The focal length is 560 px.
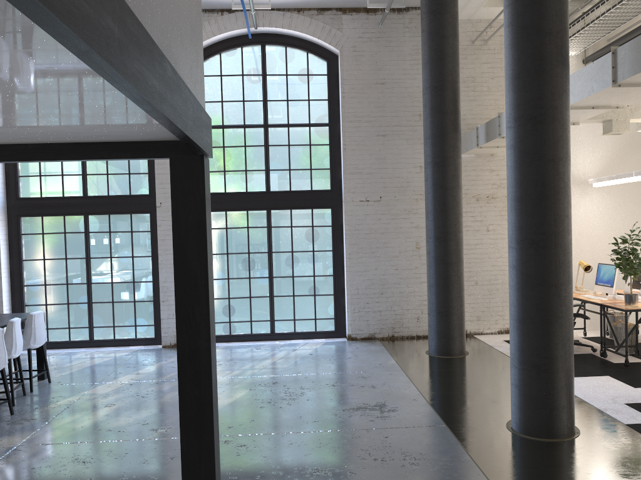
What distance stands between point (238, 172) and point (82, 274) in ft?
10.1

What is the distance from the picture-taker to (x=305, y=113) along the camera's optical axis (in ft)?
30.5

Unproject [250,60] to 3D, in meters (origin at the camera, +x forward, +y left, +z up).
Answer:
(9.24, 1.16, 3.13)

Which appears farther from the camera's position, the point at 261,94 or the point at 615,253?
the point at 261,94

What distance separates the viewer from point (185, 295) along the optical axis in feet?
8.42

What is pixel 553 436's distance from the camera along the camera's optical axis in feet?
15.4

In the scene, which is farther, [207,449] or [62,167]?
[62,167]

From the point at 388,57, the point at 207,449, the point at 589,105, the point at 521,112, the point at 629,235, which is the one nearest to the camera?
the point at 207,449

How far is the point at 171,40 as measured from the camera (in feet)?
6.41

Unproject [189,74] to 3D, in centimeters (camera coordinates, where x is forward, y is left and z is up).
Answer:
(229, 54, 72)

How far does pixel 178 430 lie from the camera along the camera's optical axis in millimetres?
5171

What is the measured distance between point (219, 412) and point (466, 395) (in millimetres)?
2626

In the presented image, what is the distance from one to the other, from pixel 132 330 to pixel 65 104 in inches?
314

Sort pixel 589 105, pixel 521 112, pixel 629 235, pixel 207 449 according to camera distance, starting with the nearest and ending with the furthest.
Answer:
pixel 207 449 < pixel 521 112 < pixel 589 105 < pixel 629 235

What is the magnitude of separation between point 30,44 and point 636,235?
288 inches

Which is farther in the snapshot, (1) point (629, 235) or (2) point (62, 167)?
(2) point (62, 167)

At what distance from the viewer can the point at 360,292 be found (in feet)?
29.9

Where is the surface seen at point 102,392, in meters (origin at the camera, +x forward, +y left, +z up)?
(6.51, 2.55, -1.69)

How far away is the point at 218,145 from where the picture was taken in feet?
30.4

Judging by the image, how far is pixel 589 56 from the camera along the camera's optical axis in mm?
8951

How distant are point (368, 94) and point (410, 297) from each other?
134 inches

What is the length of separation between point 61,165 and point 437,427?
24.2ft

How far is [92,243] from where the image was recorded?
921 cm
